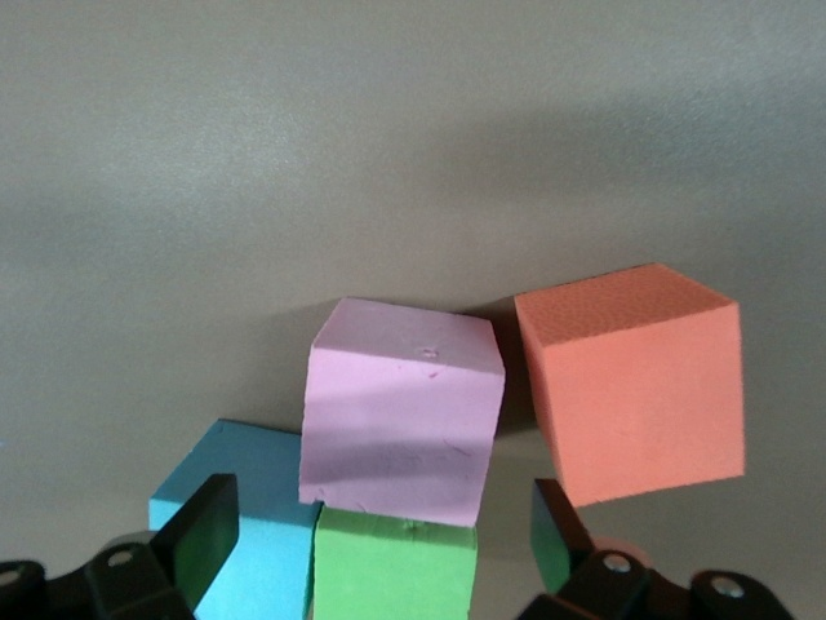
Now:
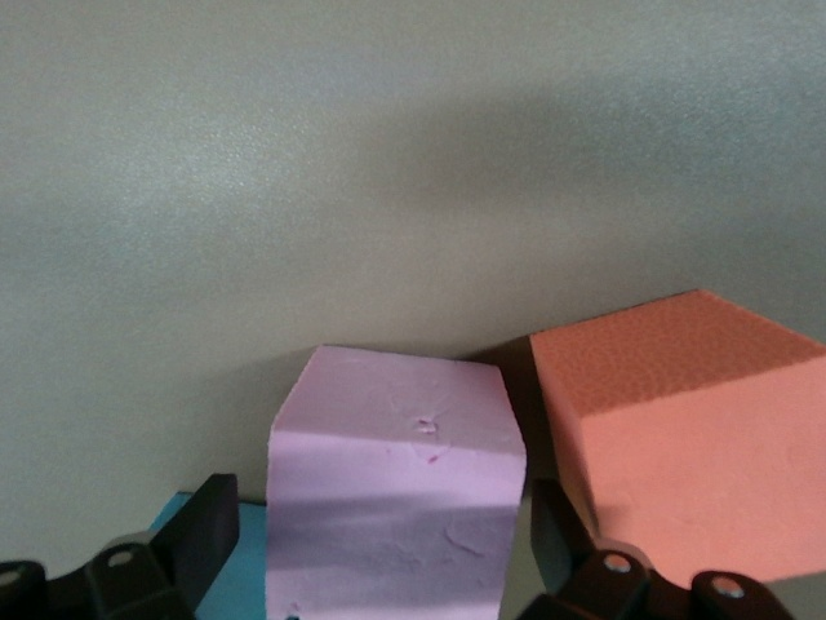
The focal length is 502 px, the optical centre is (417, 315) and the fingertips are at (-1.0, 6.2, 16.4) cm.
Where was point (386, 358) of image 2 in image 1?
[398, 309]
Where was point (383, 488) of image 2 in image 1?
[394, 396]
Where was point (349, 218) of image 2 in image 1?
[372, 193]
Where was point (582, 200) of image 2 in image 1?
[563, 185]
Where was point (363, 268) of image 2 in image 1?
[382, 234]
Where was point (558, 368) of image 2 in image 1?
[532, 317]
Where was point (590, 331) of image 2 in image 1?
[562, 292]
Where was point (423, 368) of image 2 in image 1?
[429, 317]
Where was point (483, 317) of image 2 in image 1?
[478, 279]
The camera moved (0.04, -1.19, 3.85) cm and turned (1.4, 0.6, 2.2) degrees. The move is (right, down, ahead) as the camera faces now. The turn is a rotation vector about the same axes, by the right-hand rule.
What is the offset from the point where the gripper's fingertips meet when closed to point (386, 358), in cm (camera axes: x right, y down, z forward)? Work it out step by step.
In image 1: (398, 309)
Lens distortion: small
Without the rotation = (398, 309) rotated by (-1.4, -0.6, -2.2) degrees = (393, 322)
Parallax in y = 322 - 358 = -36 px
Pixels from centre = 322 - 315 = 7 px
Depth = (focal length * move down - pixels from centre * move ahead) / parallax = (502 * (-1.19) - 7 * 3.85) / (-36) = (-597.38 - 26.95) / (-36) = -624.33 / (-36) = 17.3 cm
Right of the camera = (x - centre x) * depth / focal length = (386 - 417) * 17.3 / 502 = -1.1 cm
Down from the camera = (y - centre y) * depth / focal length = (358 - 315) * 17.3 / 502 = 1.5 cm
From the fingertips = (right, down, depth) - fingertips = (-1.1, 1.5, 17.3) - (-1.0, 6.2, 16.4) = (-0.1, -4.7, 0.9) cm
Between the fingers? no
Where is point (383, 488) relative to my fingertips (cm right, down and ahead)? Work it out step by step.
In image 1: (394, 396)
Lens distortion: small
Without the rotation = (394, 396) rotated by (-1.4, -0.6, -2.2) degrees = (392, 410)
Parallax in y = 410 - 488 = -78 px
Pixels from centre = 410 - 315 = 95 px
Depth = (focal length * move down - pixels from centre * move ahead) / parallax = (502 * (-1.19) - 95 * 3.85) / (-78) = (-597.38 - 365.75) / (-78) = -963.13 / (-78) = 12.3 cm
Right of the camera = (x - centre x) * depth / focal length = (383 - 417) * 12.3 / 502 = -0.8 cm
Down from the camera = (y - centre y) * depth / focal length = (488 - 315) * 12.3 / 502 = 4.2 cm
From the fingertips = (right, down, depth) - fingertips = (-0.8, 4.2, 12.3) - (-1.0, 6.2, 16.4) = (0.2, -2.0, -4.1) cm
Between the fingers? no
